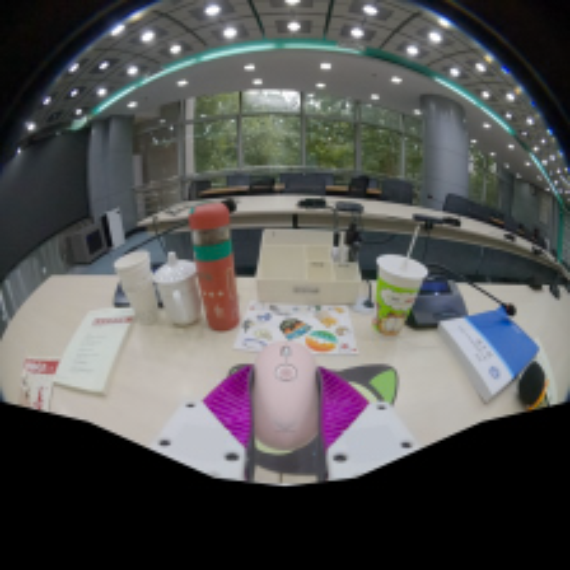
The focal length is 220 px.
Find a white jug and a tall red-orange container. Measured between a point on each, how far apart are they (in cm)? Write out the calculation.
White jug: pixel (176, 281), depth ≈ 34.7 cm
Tall red-orange container: pixel (209, 222), depth ≈ 30.6 cm
Offset across the image ≈ 11.2 cm
Depth offset = 34.7 - 30.6 = 4.1 cm
Distance = √(offset across the image² + depth offset²) = √(11.2² + 4.1²) = 11.9 cm
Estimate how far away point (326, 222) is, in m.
1.471
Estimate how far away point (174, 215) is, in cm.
155.9
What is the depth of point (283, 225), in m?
1.535
